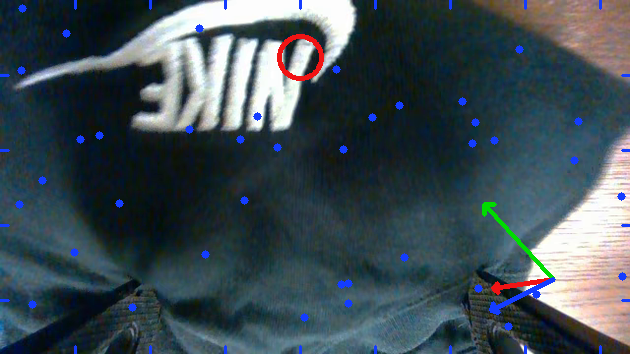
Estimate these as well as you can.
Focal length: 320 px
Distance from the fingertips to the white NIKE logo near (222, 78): 6.5 centimetres.
